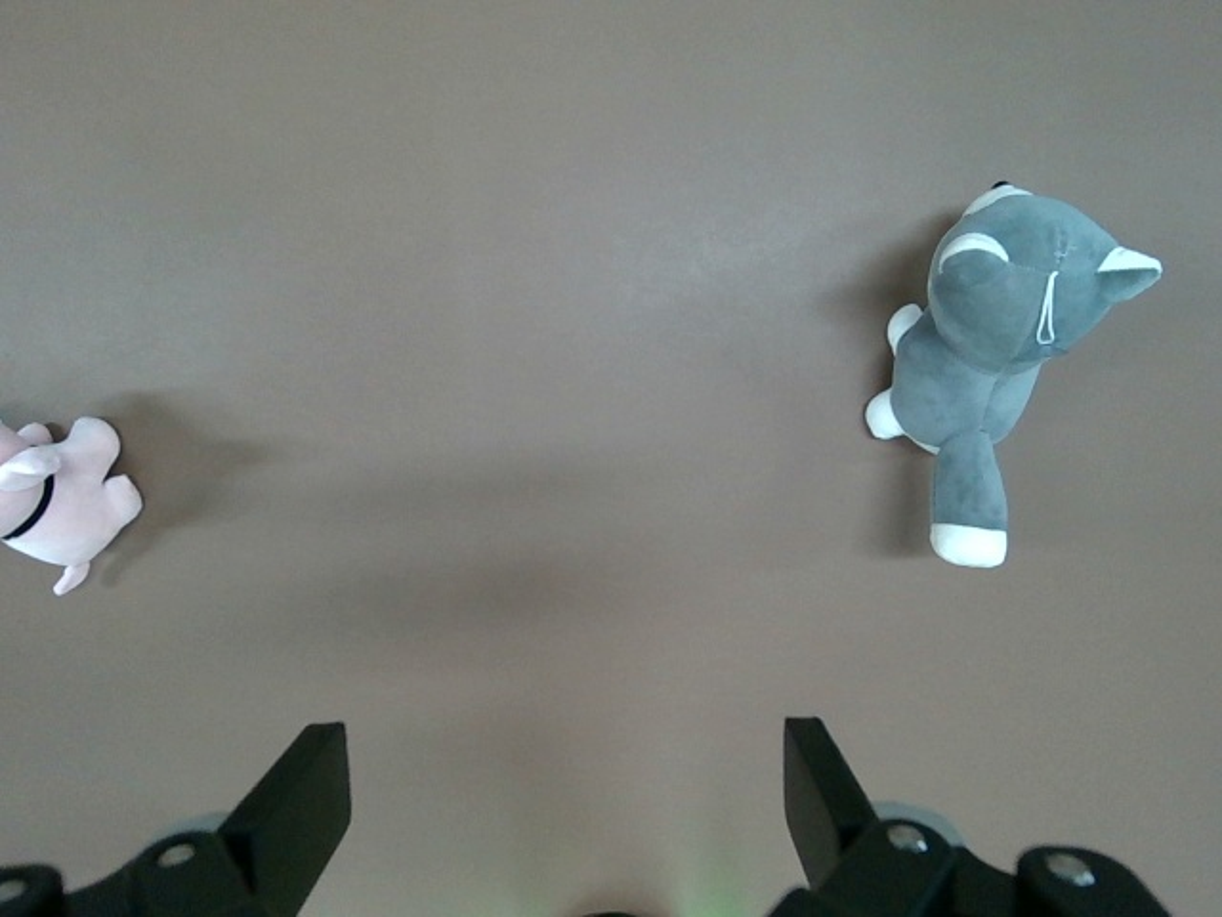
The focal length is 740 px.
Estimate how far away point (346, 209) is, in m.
0.601
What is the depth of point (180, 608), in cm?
65.3
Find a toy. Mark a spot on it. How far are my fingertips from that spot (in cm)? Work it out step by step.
Where the fingertips would meet: at (566, 730), depth ≈ 16.4 cm
Toy: at (62, 511), depth ≈ 56.5 cm
Ahead = object depth − fingertip depth = 56.5 − 16.4 = 40.1 cm
Right of the fingertips ≈ -41.6 cm
Down from the fingertips ≈ -2.2 cm
Distance = √(ahead² + right² + down²) = √(40.1² + (-41.6)² + (-2.2)²) = 57.8 cm
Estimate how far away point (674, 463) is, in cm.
63.2
